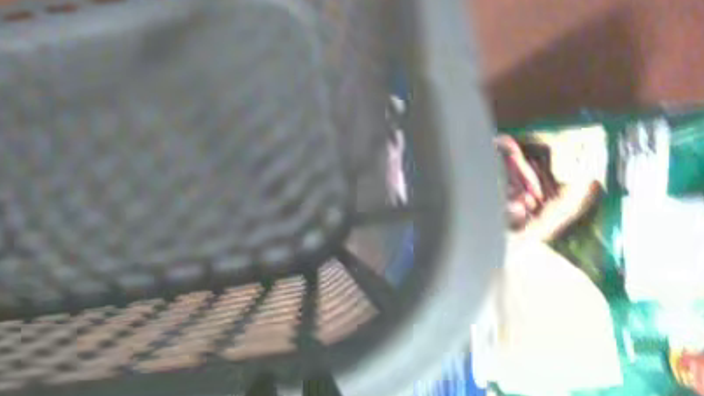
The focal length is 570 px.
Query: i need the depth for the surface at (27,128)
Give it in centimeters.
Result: 43.2
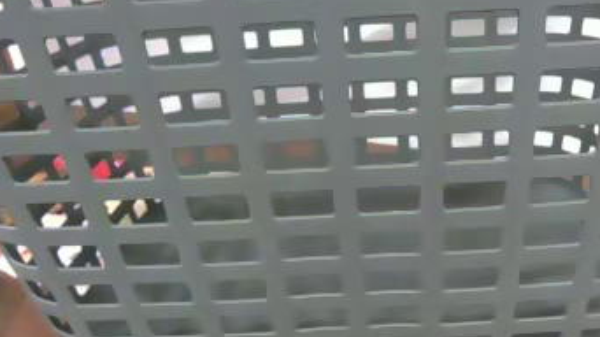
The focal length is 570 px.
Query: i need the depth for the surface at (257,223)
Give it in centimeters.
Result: 23.3
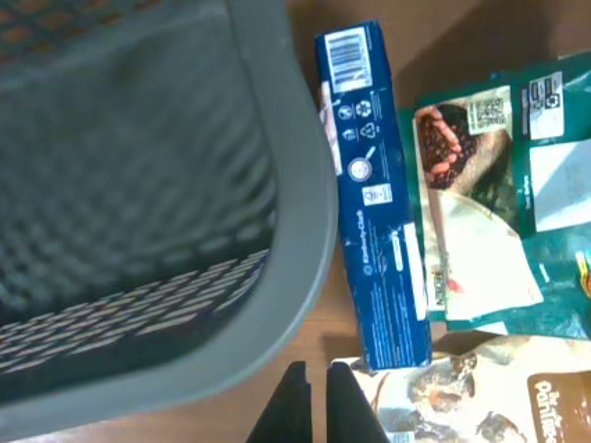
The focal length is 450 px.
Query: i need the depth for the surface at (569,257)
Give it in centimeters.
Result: 29.5
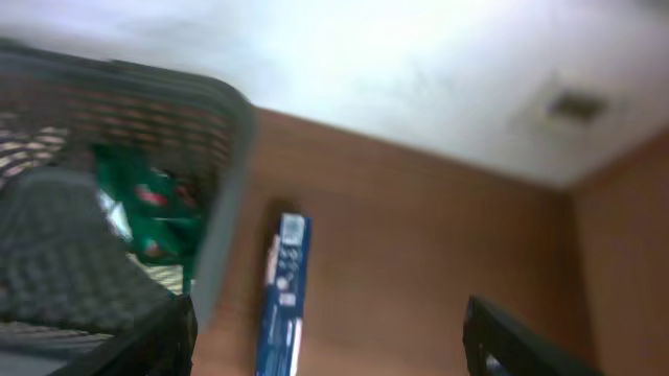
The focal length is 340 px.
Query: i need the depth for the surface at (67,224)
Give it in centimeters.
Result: 52.2
